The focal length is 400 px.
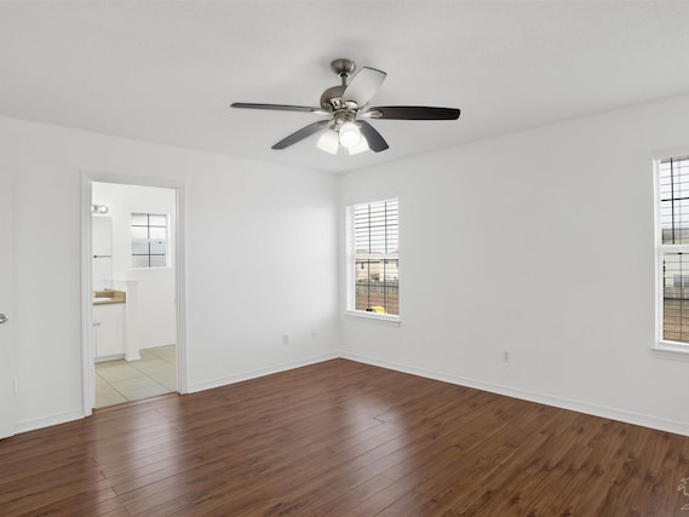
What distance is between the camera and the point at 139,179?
410 centimetres

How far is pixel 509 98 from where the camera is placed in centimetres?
309

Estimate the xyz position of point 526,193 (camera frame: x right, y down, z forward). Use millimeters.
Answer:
(1781, -640, 3896)

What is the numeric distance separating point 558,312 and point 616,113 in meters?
1.79

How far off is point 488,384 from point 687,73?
122 inches

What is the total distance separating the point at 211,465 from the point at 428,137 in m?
3.41

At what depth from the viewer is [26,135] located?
352 cm

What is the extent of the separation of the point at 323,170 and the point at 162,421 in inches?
140

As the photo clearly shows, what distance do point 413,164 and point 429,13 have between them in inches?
113

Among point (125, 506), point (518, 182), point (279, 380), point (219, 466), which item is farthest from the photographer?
point (279, 380)

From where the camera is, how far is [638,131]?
10.6 feet

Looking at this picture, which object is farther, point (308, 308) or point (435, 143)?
point (308, 308)

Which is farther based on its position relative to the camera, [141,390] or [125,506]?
[141,390]

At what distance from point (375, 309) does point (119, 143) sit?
139 inches

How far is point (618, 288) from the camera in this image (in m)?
3.34

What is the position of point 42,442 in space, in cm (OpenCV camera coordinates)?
(-235, 144, 324)

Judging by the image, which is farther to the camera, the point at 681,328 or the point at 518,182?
the point at 518,182

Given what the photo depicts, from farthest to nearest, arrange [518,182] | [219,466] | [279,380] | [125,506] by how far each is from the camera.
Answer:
[279,380] > [518,182] > [219,466] > [125,506]

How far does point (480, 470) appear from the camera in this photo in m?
2.63

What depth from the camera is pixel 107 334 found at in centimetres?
579

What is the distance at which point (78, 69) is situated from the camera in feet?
8.59

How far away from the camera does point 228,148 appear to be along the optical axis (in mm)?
4422

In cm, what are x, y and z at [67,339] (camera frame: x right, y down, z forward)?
(-247, 73, 371)
